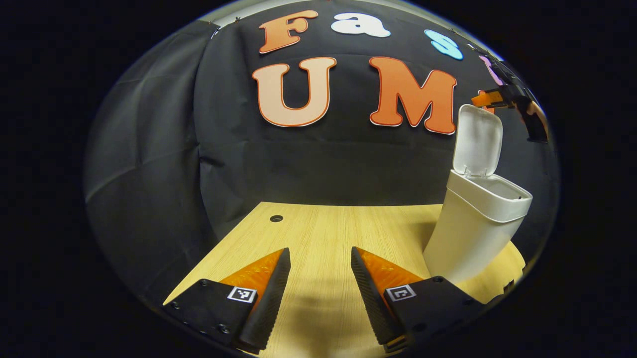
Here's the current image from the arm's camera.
Determine whether the spot at pixel column 389, row 272 is positioned farther from the camera than the spot at pixel column 203, row 196. Reply YES or NO.
NO.
What's the depth of the spot at pixel column 214, row 155 in this frame (cm)?
50.9
Tell me the distance from the camera to the spot at pixel column 302, row 115. (Unit: cm)
50.3
I need the actual distance from the spot at pixel column 203, row 196 to the spot at pixel column 214, row 155, not the on-screen one. (Unit: cm)
18.1
The spot at pixel column 405, row 141 is how far from the camera (cm)?
49.7
How far is the spot at pixel column 405, row 141 away from the spot at pixel column 389, row 272 (cm)?
53.9
